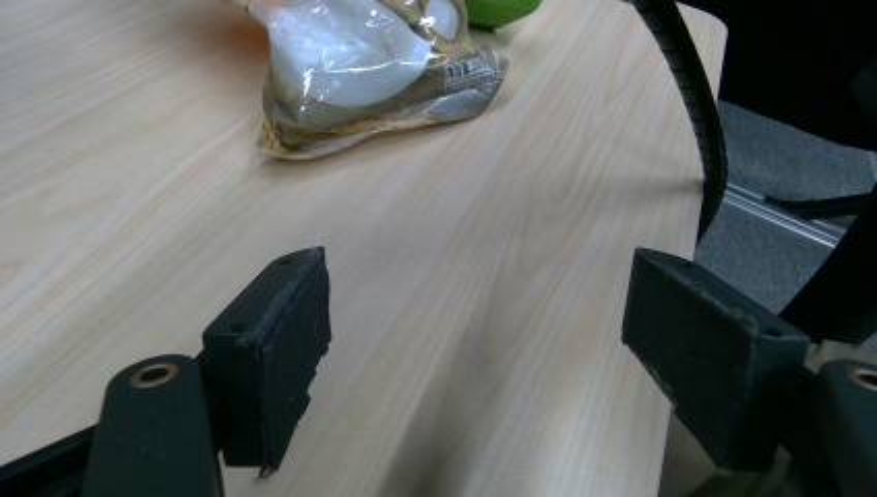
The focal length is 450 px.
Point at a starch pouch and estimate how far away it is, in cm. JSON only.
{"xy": [379, 69], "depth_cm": 21.7}
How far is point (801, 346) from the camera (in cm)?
6.7
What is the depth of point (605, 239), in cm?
21.3
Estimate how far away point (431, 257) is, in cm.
19.2
